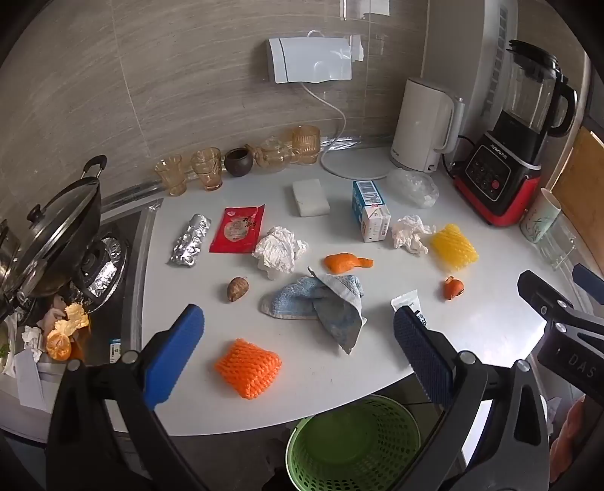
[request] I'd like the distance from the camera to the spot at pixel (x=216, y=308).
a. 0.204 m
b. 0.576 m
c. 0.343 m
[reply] c. 0.343 m
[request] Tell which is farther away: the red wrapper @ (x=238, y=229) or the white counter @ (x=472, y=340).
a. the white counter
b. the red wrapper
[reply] b. the red wrapper
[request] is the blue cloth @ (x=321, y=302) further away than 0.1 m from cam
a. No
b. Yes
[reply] b. Yes
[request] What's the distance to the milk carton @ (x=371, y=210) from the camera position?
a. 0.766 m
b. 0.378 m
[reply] b. 0.378 m
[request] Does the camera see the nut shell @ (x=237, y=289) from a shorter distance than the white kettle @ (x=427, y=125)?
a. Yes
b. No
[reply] a. Yes
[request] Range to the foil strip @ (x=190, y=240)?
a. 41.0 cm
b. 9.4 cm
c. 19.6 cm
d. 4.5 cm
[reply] a. 41.0 cm
